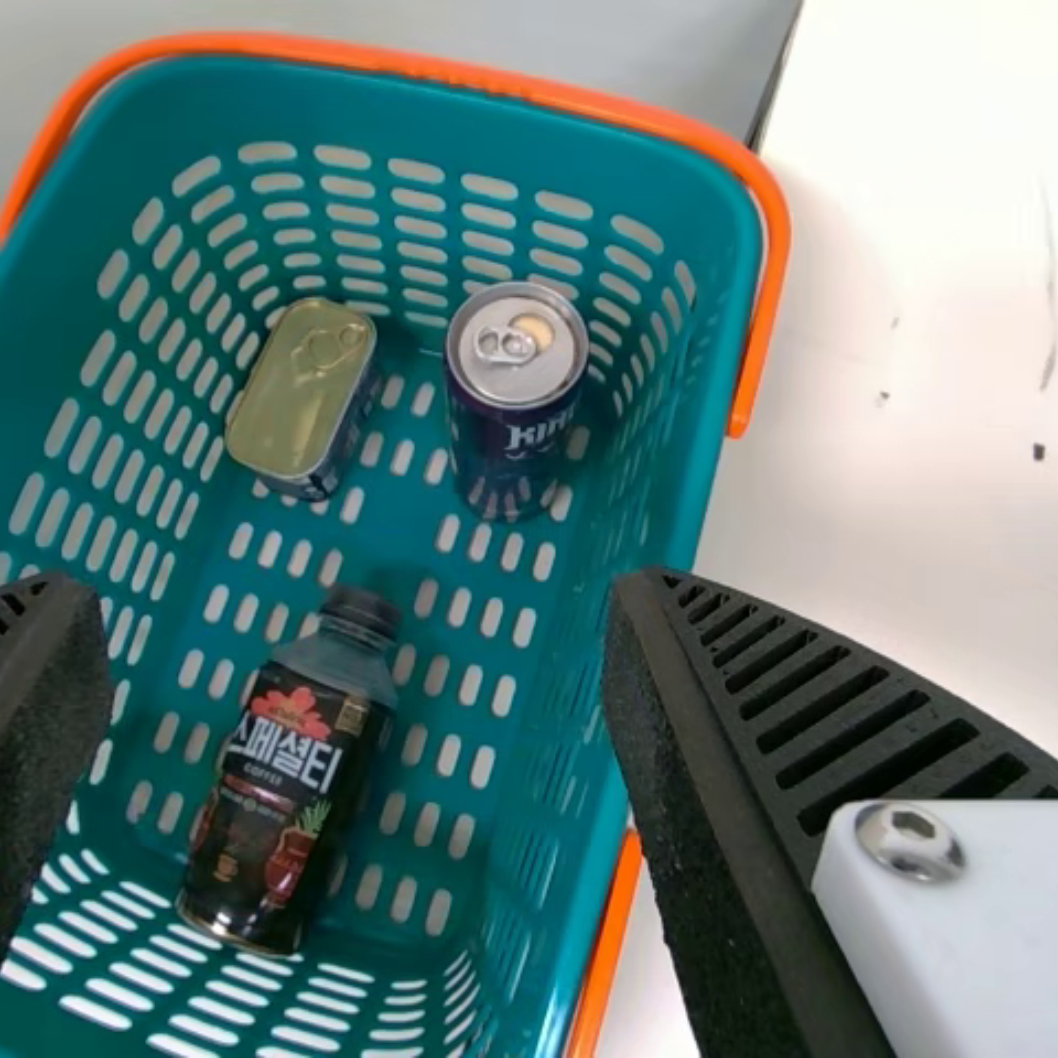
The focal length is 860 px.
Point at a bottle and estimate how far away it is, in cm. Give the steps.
Position in the image: (305, 743)
Edges: (225, 938), (368, 591)
Span in pixels = sqrt((368 - 225)**2 + (938 - 591)**2) = 375 px
True span ~ 16.2 cm
Distance from the camera = focal length * true span / span in pixels = 860 * 16.2 / 375 = 37.2 cm
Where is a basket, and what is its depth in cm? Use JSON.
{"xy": [245, 175], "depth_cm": 40.4}
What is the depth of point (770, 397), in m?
0.336
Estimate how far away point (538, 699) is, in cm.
41.1
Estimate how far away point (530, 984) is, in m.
0.246
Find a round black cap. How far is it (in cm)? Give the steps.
Position in the image: (362, 607)
Edges: (327, 595), (397, 621)
Span in pixels = sqrt((397 - 327)**2 + (621 - 595)**2) = 75 px
True span ~ 3.6 cm
Distance from the camera = focal length * true span / span in pixels = 860 * 3.6 / 75 = 41.3 cm
